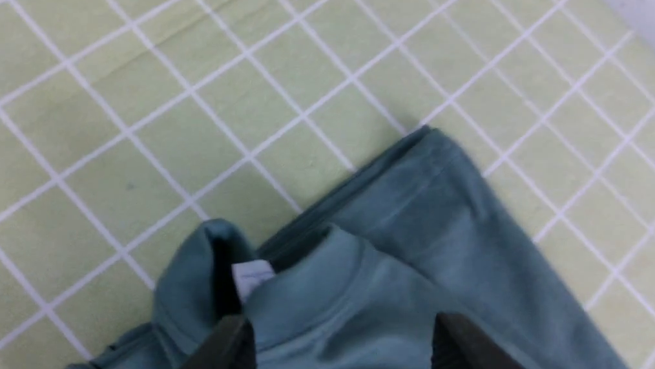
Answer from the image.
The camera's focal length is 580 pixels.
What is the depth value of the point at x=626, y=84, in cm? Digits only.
38.5
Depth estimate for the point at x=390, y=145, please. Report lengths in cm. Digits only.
32.5
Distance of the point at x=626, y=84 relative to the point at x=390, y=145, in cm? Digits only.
17.6
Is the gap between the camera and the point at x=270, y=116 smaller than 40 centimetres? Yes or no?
Yes
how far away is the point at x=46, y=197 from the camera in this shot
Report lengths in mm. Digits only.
269
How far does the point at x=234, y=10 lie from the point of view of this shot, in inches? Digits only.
12.9
